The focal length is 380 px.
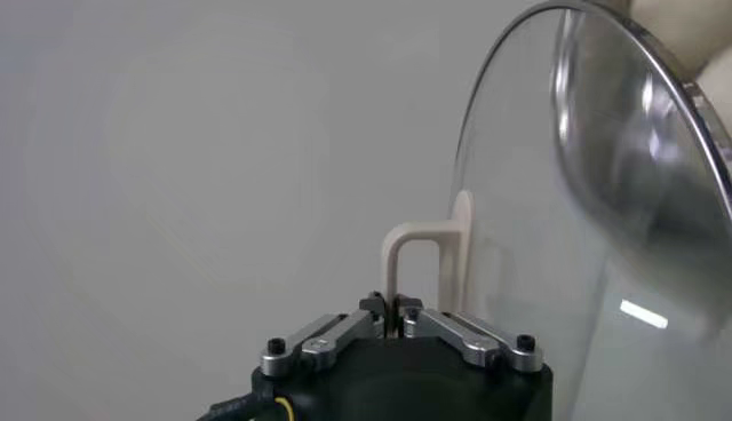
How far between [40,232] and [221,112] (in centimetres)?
33.4

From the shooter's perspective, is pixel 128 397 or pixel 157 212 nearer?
pixel 157 212

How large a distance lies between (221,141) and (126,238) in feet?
0.696

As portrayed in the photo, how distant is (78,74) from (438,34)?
493 mm

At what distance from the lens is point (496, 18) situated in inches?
19.14

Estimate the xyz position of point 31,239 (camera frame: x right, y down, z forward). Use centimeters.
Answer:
(-50.7, 3.8, 55.7)

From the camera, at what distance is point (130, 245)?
561mm

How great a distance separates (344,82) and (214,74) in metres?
0.178

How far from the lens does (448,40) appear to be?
0.493 m

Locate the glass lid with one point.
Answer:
[595, 229]

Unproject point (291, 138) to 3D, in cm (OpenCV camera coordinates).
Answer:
(-10.8, -10.3, 51.8)

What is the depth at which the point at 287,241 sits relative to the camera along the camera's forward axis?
1.816ft

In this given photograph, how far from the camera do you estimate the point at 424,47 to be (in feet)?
1.618

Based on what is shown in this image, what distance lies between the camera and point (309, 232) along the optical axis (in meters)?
0.549

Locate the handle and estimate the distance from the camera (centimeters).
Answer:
(426, 261), 55.7 centimeters

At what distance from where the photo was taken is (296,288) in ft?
1.878

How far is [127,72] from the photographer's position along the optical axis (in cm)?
50.8

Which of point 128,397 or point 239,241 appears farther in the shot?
point 128,397

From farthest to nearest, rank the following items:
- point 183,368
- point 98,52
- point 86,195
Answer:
point 183,368 → point 86,195 → point 98,52
